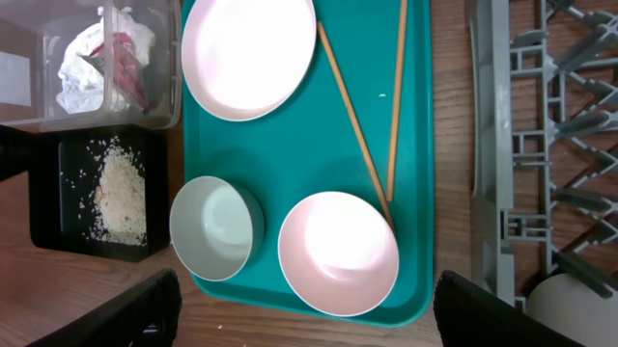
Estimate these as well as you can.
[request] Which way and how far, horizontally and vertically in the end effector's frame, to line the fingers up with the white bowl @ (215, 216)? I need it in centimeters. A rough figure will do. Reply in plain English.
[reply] To center the white bowl @ (215, 216) on the tool axis, the gripper moves 12 cm to the left and 15 cm down.
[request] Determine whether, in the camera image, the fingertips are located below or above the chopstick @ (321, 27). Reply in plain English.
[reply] The fingertips appear below the chopstick @ (321, 27) in the camera image.
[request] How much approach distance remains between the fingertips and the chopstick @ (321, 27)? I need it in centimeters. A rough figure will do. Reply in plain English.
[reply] The fingertips would draw even with the chopstick @ (321, 27) after a forward move of 31 cm.
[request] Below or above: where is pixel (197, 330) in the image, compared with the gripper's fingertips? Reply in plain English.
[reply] In the image, pixel (197, 330) is below the gripper's fingertips.
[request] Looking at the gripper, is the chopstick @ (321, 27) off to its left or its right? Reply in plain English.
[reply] Compared with the jaws, the chopstick @ (321, 27) is off to the right.
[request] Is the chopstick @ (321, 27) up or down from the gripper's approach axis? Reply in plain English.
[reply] In the end effector's frame, the vertical direction toward the chopstick @ (321, 27) is up.
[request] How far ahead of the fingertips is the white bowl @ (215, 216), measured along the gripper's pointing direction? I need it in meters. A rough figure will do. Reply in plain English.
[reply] The forward offset of the white bowl @ (215, 216) from the gripper's fingertips along the tool axis is 0.27 m.
